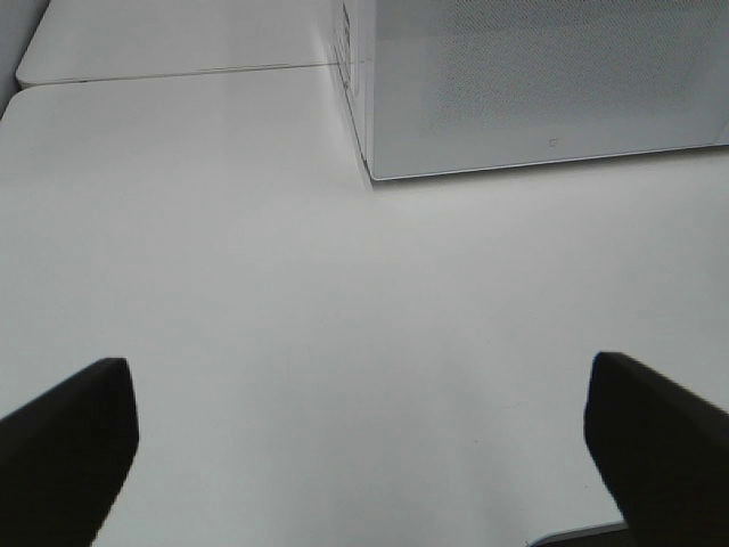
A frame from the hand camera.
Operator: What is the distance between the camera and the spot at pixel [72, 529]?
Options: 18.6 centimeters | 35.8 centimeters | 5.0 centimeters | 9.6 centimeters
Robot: 9.6 centimeters
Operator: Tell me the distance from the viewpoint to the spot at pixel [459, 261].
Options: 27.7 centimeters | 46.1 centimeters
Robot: 46.1 centimeters
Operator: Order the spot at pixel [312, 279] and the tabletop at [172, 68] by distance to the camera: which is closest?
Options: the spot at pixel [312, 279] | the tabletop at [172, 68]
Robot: the spot at pixel [312, 279]
